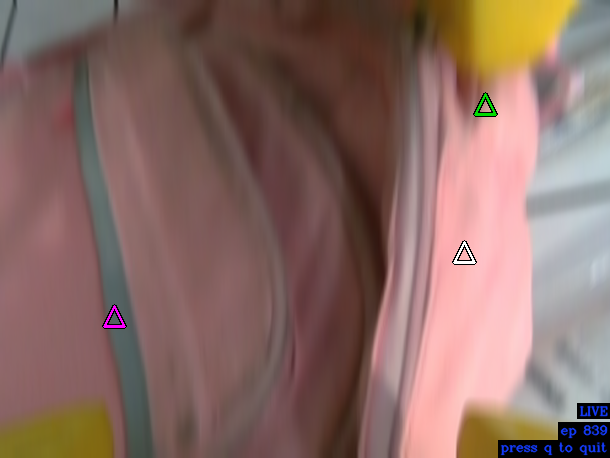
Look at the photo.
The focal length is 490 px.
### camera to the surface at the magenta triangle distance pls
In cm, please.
About 17.0 cm.

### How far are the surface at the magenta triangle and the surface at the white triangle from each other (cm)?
About 12.0 cm.

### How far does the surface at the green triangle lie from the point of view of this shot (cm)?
About 13.7 cm.

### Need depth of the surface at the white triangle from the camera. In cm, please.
About 12.7 cm.

